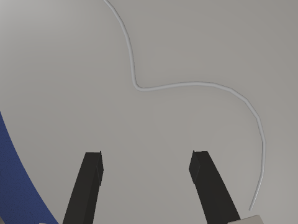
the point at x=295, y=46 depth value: 0.134 m.
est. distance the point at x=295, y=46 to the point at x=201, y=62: 0.112 m.
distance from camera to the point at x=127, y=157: 0.207 m.
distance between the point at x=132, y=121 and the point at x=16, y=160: 2.229 m.
